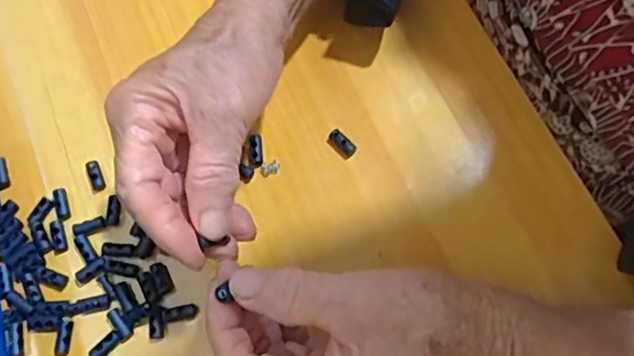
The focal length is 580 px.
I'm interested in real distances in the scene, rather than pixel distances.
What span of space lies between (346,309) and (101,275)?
0.174 meters

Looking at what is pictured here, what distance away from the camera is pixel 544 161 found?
0.350 metres

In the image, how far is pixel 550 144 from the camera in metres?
0.355

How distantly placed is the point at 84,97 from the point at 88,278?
121 millimetres

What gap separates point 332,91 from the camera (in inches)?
14.61

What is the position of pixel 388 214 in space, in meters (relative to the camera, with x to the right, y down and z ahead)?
(0.043, 0.022, 0.347)

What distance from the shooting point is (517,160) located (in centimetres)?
35.2

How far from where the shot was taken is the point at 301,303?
0.791ft

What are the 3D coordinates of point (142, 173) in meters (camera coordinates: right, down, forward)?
(-0.080, -0.002, 0.263)

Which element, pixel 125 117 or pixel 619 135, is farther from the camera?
pixel 619 135

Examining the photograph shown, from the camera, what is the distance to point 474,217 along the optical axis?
0.344 meters

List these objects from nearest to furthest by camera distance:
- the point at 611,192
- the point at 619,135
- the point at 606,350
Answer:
the point at 606,350 → the point at 619,135 → the point at 611,192

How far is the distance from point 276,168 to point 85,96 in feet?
0.457

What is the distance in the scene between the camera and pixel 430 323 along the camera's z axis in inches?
9.35

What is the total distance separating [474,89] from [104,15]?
0.841 ft

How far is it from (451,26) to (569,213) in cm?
14.2

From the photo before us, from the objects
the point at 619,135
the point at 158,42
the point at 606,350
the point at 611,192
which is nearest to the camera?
the point at 606,350

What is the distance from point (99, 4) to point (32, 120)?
0.308 ft

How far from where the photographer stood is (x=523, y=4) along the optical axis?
0.356 m

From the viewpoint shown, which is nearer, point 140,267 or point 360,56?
point 140,267

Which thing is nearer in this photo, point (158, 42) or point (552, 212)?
point (552, 212)

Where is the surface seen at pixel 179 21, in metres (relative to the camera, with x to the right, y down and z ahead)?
(-0.096, -0.110, 0.404)

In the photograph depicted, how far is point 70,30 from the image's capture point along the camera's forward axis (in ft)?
1.314
